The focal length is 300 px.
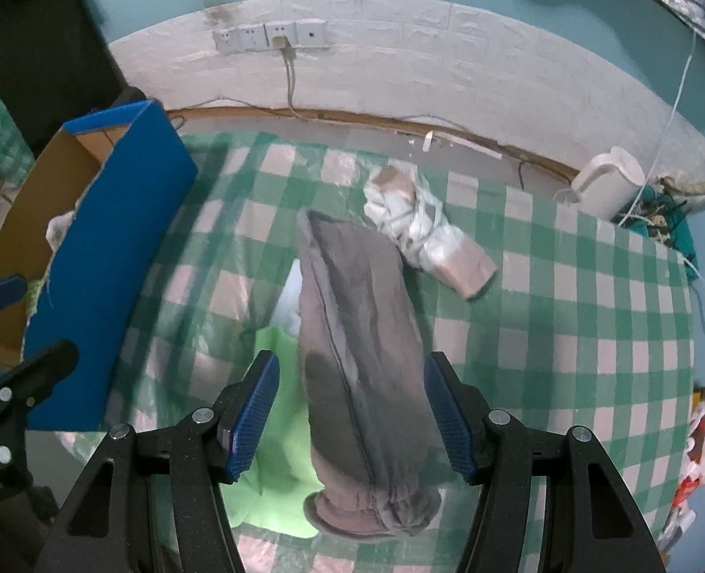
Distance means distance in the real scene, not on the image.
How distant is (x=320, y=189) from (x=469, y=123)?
2.204 ft

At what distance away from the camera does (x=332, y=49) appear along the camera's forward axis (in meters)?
0.586

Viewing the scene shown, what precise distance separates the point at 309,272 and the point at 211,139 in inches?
10.28

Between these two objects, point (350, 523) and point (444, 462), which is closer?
point (350, 523)

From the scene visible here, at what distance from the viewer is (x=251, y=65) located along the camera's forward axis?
664 mm

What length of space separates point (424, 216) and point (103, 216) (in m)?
0.260

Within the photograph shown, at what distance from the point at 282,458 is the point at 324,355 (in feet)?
0.281

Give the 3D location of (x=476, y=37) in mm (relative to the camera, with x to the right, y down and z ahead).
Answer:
(280, -556, 456)

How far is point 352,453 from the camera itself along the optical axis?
135 mm

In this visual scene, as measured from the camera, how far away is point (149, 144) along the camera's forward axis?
0.205 metres

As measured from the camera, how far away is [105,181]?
170 millimetres

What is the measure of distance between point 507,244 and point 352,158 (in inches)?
6.54

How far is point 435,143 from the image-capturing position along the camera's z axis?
771mm

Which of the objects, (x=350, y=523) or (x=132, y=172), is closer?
(x=350, y=523)

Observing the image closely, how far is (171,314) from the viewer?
22.6 cm

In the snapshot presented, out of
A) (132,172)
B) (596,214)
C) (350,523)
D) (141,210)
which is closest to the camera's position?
(350,523)

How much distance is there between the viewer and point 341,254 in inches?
6.80

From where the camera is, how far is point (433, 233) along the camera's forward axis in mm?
217

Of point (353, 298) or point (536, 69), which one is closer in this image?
point (353, 298)

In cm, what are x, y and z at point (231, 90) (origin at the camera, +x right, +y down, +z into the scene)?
(-38.8, -63.0, 76.2)

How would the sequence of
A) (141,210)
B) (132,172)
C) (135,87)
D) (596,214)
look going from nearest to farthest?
(132,172)
(141,210)
(596,214)
(135,87)

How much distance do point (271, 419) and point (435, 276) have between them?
0.518 feet

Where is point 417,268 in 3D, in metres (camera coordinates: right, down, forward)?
(0.052, -0.015, 0.236)
